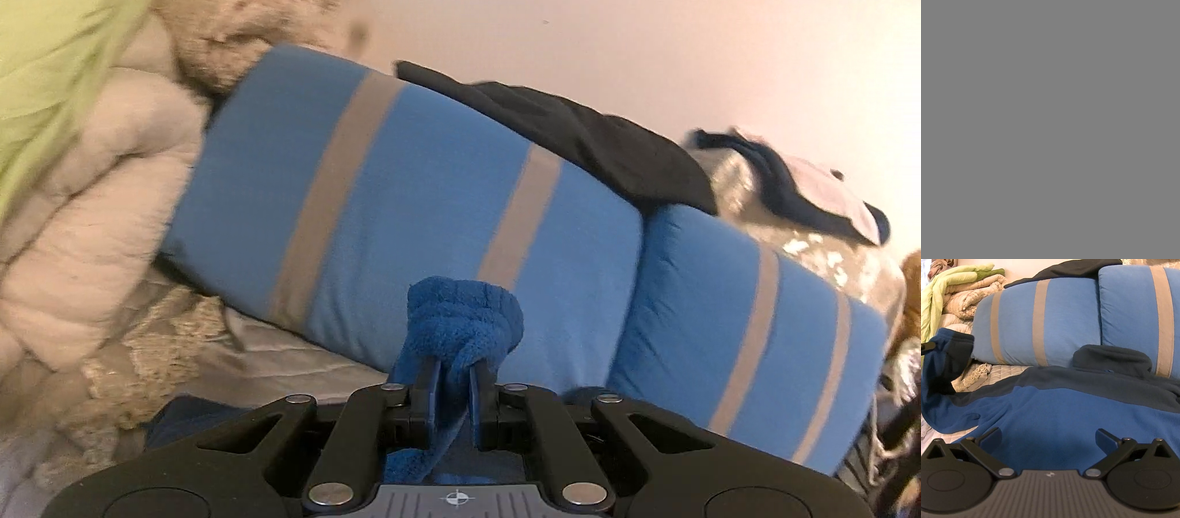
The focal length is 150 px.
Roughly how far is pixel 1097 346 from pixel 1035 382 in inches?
7.86

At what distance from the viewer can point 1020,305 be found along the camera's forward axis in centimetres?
47.3

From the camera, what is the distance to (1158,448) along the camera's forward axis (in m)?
0.070

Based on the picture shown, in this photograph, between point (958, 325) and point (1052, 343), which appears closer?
point (1052, 343)

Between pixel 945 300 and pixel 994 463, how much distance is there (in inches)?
34.49

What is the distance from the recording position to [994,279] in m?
0.710

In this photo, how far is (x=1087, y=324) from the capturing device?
401 millimetres

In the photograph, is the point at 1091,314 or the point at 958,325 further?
the point at 958,325

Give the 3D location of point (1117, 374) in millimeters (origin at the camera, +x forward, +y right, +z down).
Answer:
(314, 154, -33)

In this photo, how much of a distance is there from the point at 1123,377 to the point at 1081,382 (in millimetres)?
99

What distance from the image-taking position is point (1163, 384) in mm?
273

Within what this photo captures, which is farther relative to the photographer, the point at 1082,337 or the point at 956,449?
the point at 1082,337

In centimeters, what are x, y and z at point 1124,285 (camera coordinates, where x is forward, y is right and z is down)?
(29.7, 20.3, -28.6)

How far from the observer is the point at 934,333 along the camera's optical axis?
1.505ft

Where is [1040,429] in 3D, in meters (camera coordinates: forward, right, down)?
(0.267, -0.019, 0.075)

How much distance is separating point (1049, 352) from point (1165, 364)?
358mm

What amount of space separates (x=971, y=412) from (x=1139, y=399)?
0.388 meters

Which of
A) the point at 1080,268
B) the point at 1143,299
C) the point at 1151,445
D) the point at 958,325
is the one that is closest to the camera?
the point at 1151,445

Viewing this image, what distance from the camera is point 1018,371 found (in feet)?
1.851

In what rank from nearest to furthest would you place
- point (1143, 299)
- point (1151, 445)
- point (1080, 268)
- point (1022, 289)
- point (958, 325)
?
point (1151, 445) → point (1143, 299) → point (1080, 268) → point (1022, 289) → point (958, 325)

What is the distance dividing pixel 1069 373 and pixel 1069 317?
0.183 metres

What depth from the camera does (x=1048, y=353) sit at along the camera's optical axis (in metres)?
0.485

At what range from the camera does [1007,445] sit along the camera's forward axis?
245 millimetres
